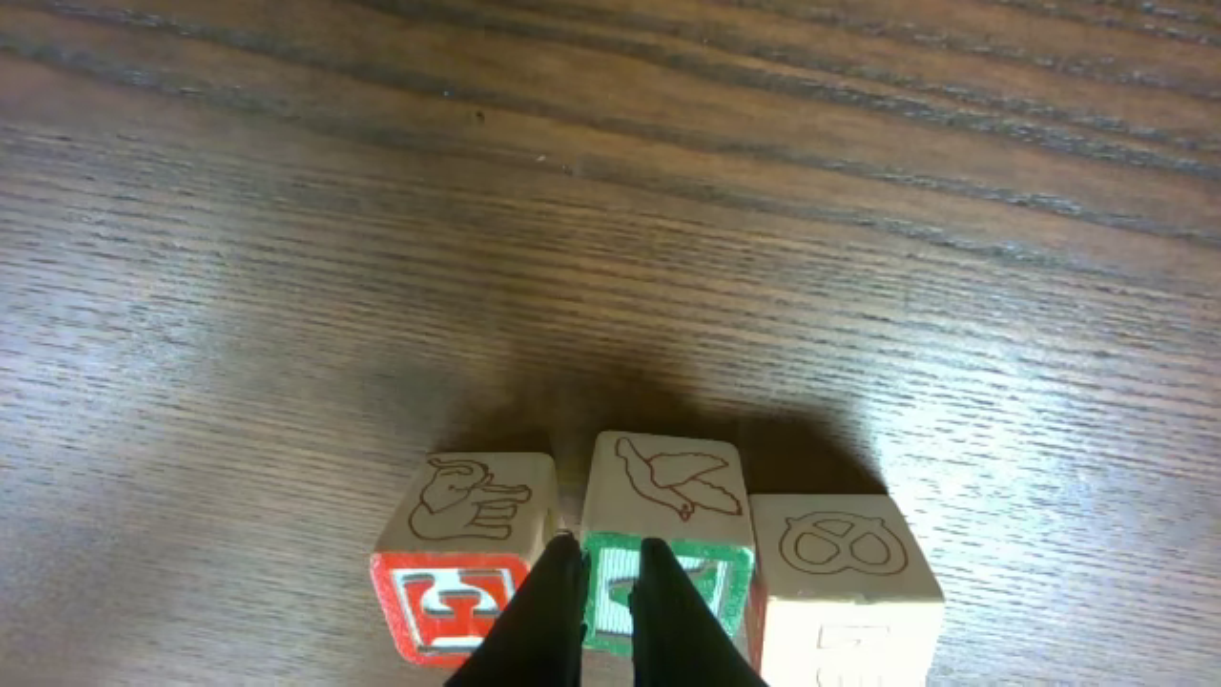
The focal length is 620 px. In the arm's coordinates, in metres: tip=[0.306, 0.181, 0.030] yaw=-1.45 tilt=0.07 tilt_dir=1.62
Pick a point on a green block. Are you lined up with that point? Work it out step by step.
Green block: at (664, 500)
Spot straight below the gripper: (610, 507)
Error right in the picture ≈ 0.010 m
Error up in the picture ≈ 0.000 m
Picture right, in the arm's axes = (cos(yaw), sin(yaw)) = (cos(-1.45), sin(-1.45)) = (0.121, -0.993)
Picture up, in the arm's axes = (-sin(yaw), cos(yaw)) = (0.993, 0.121)
Move = error right · picture right + error up · picture up = 0.010 · (0.121, -0.993) + 0.000 · (0.993, 0.121) = (0.001, -0.010) m
Target = tip + move = (0.306, 0.181) + (0.001, -0.010) = (0.307, 0.171) m
Length of the move = √(0.001² + (-0.010)²) = 0.010 m
Lined up (within 0.02 m)? 0.010 < 0.02, so yes
